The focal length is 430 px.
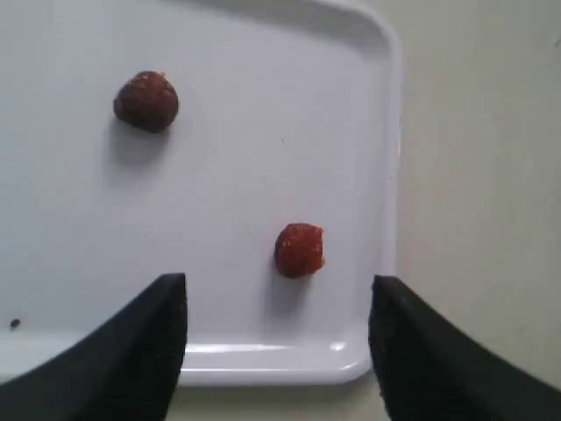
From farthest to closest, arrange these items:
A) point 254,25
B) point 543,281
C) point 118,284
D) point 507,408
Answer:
point 543,281 → point 254,25 → point 118,284 → point 507,408

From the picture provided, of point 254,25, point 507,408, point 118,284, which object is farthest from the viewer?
point 254,25

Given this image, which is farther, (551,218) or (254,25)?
(551,218)

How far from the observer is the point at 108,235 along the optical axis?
191mm

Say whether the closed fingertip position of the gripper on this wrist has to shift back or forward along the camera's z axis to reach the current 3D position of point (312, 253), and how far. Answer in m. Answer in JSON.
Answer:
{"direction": "forward", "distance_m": 0.078}

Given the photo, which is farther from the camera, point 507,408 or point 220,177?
point 220,177

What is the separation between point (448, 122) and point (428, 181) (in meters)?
0.038

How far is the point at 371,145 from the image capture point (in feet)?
0.749

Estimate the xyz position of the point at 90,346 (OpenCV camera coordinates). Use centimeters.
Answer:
(-3.4, 2.8, 7.9)

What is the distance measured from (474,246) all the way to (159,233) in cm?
16.8

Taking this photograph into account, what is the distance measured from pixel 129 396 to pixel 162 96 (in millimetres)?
137

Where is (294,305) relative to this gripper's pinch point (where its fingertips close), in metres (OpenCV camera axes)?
(0.006, 0.024, 0.089)

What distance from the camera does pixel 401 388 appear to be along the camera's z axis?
9.6cm

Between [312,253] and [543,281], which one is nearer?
[312,253]

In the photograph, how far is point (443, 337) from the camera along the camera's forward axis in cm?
8.5

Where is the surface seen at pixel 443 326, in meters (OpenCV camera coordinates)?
(0.034, 0.028, 0.089)

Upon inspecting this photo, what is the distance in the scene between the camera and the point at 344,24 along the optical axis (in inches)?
9.27

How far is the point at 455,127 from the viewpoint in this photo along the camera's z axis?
246mm

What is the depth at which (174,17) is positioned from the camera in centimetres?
21.2

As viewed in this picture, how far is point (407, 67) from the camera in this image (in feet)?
0.799

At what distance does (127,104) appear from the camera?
180 millimetres

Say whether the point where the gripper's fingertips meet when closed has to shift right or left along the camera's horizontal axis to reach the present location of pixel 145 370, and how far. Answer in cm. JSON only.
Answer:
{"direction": "left", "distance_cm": 2.8}

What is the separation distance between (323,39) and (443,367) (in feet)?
0.629

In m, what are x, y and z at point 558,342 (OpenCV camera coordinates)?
(0.157, 0.085, 0.244)

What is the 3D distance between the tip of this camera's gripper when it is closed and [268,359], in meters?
0.093

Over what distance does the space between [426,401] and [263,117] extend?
15.9 centimetres

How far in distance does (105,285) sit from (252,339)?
7.0cm
